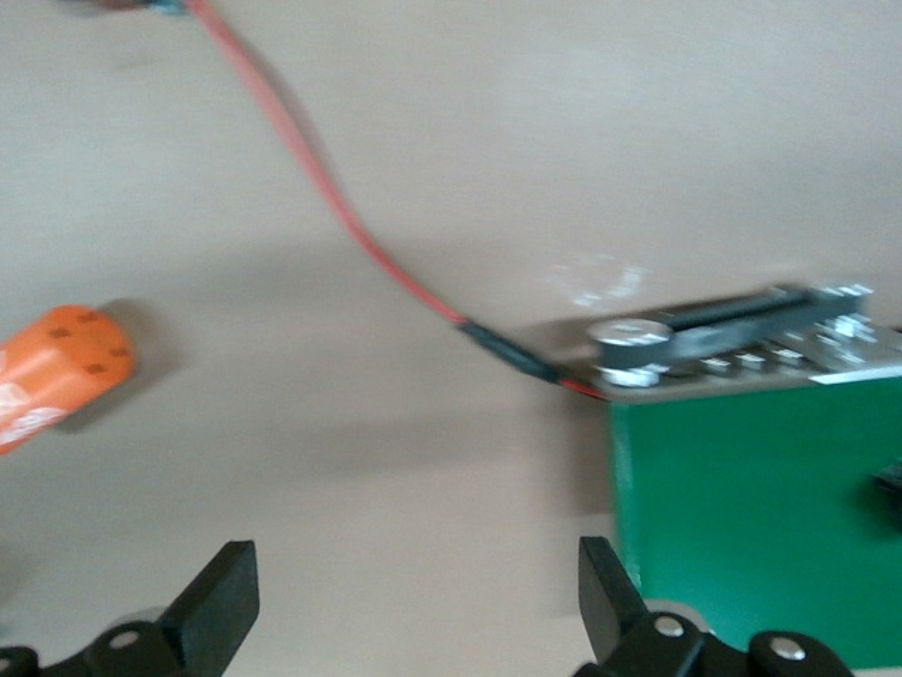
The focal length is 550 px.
State the lateral offset of the orange cylinder at 73,356 with respect to the gripper tips.

left 16.9 centimetres

Which way, up or down in the wrist camera picture, should the jaws move so they point straight at the orange cylinder at 73,356?

up

How far does the camera sit from the orange cylinder at 73,356?

25.4 centimetres

